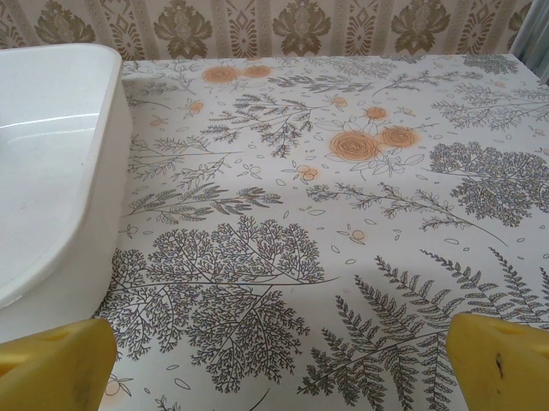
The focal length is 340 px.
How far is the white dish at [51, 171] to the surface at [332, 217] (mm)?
Taking depth into account, the white dish at [51, 171] and the surface at [332, 217] are 219 mm apart.
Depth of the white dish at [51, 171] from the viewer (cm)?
The camera sees the white dish at [51, 171] at a depth of 25.9 cm.
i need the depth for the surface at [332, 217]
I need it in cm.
Seen from the camera, the surface at [332, 217] lies at a depth of 22.7 cm.
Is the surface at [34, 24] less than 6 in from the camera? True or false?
False
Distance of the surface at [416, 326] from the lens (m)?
Relative to the camera, the surface at [416, 326] sits at a depth of 0.175 m.
